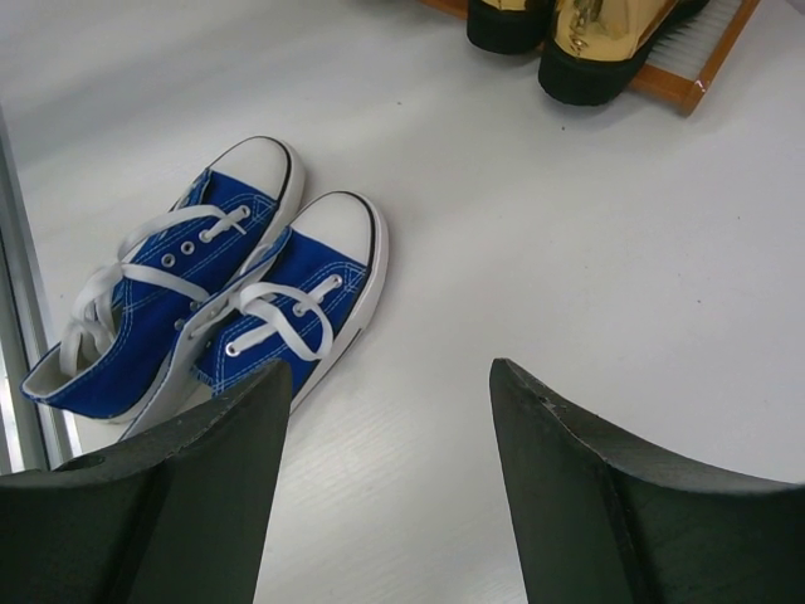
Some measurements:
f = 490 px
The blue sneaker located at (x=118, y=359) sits 24.2 centimetres from the gripper's fingertips.
